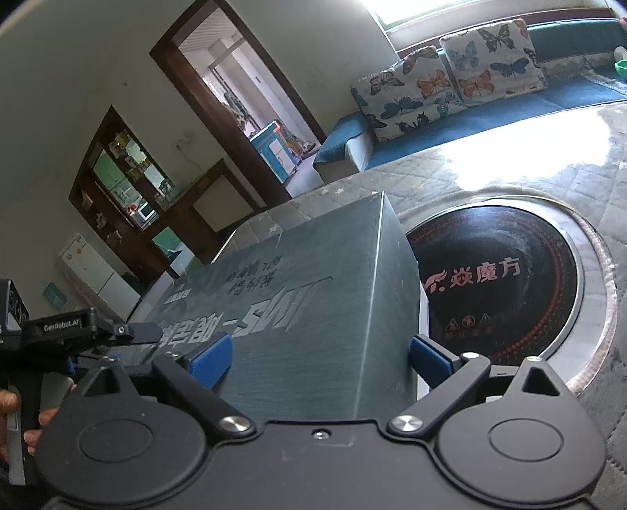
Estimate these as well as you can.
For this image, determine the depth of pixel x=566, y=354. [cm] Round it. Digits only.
15

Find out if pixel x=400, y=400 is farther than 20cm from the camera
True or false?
False.

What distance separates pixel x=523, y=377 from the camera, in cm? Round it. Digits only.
7

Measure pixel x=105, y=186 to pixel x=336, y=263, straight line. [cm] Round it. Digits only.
477

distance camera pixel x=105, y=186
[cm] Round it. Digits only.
338

